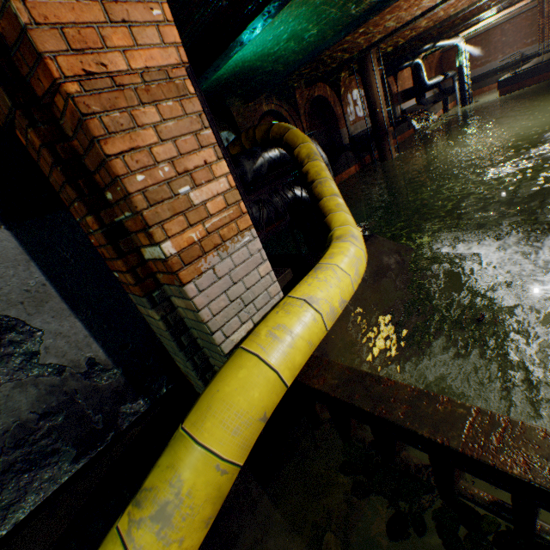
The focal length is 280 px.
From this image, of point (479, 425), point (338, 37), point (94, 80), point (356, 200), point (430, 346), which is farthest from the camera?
point (356, 200)

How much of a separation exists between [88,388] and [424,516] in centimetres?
226

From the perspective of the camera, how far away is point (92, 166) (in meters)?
1.52

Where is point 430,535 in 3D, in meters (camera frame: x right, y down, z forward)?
(0.84, 1.41, 1.49)

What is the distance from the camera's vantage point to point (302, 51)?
976cm

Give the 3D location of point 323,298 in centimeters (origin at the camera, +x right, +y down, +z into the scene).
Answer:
(34, 17, 195)

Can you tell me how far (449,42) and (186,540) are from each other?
32.8 m

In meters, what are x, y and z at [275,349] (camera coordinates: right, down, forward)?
(0.00, 0.44, 1.64)

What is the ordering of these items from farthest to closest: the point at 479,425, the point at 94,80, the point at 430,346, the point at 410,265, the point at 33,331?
the point at 410,265 → the point at 430,346 → the point at 33,331 → the point at 94,80 → the point at 479,425

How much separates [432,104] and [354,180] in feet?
62.7

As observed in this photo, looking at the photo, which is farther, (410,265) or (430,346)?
(410,265)

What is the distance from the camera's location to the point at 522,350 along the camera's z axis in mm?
2215

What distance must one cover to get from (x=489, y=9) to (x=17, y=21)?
2529cm

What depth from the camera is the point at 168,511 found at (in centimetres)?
125

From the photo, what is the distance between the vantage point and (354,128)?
21.4m

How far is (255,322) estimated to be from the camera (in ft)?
6.56

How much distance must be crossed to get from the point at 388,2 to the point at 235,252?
407 inches

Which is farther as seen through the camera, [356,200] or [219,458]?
[356,200]

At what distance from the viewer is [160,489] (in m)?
1.30

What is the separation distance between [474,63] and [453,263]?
1693 inches

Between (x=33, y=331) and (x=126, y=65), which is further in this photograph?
(x=33, y=331)

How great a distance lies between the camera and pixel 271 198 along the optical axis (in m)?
4.49

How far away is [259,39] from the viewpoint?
773 cm
